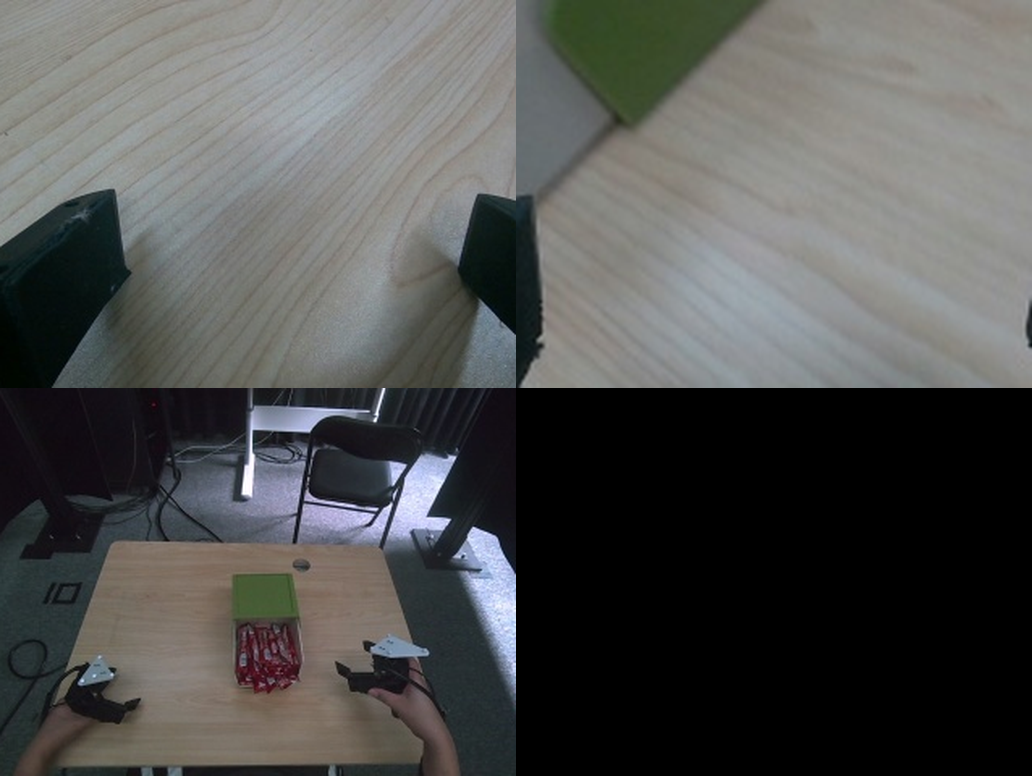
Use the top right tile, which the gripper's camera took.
Work out how far pixel (x=1027, y=275) is from the camera's viewpoint. Measure in m. 0.214m
What distance separates pixel (x=984, y=281) from the camera? Measure in m. 0.211m
From the camera, how far is pixel (x=907, y=185)? Measure in m. 0.234m
